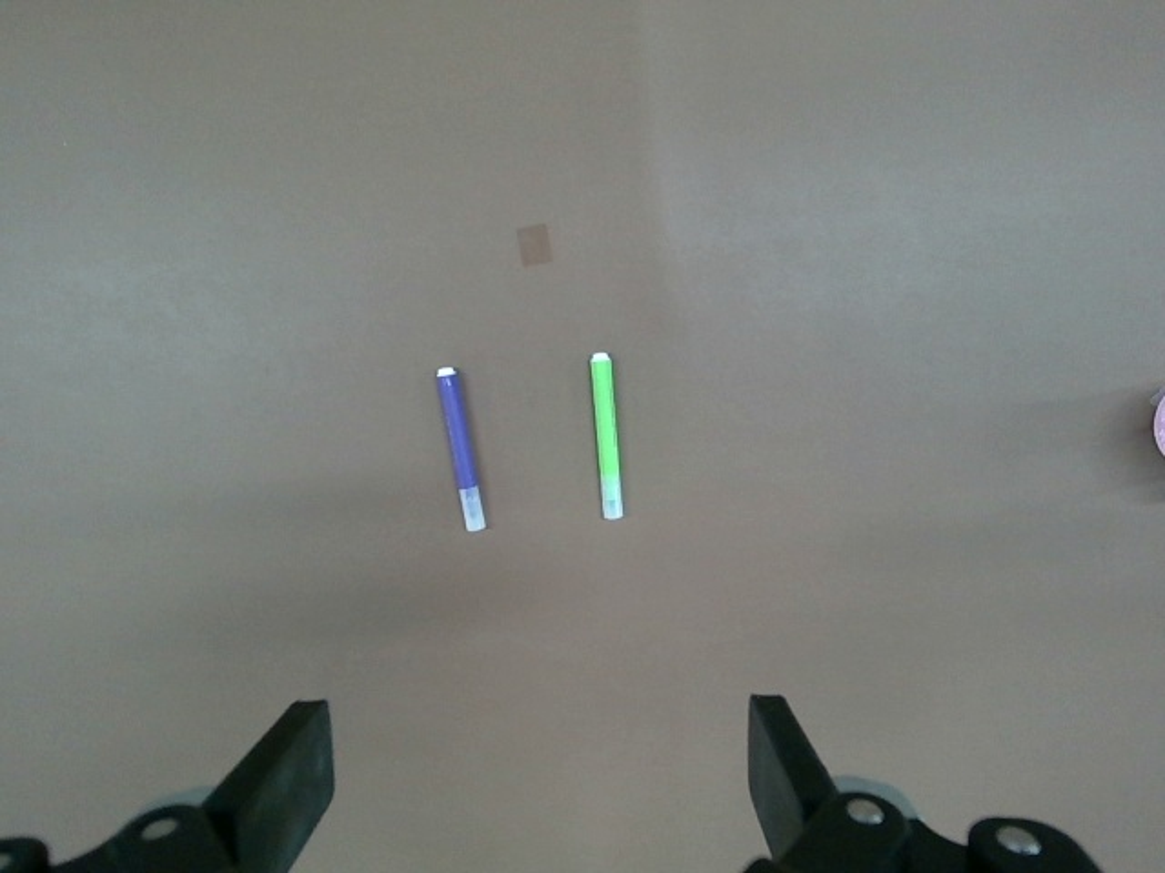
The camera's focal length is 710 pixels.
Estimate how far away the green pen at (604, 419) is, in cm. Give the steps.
Real span ≈ 13.2 cm
Endpoints: (600, 353), (612, 518)
Span in the image = √((612 − 600)² + (518 − 353)²) = 165 px
Distance from the camera = focal length × real span / span in the image = 710 × 13.2 / 165 = 56.8 cm
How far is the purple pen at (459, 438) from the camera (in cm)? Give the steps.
Real span ≈ 13.2 cm
Endpoints: (447, 369), (477, 529)
Span in the image = √((477 − 447)² + (529 − 369)²) = 163 px
Distance from the camera = focal length × real span / span in the image = 710 × 13.2 / 163 = 57.5 cm
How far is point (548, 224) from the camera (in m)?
0.546
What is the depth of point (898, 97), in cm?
53.1
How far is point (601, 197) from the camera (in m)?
0.543
